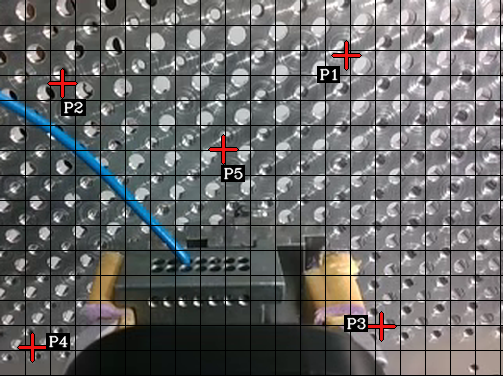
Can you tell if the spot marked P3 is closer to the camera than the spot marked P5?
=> No.
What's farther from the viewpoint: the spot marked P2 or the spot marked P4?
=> the spot marked P4
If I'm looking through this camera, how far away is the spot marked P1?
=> Its depth is about 27.1 cm.
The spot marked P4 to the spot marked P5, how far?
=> My estimate is 21.8 cm.
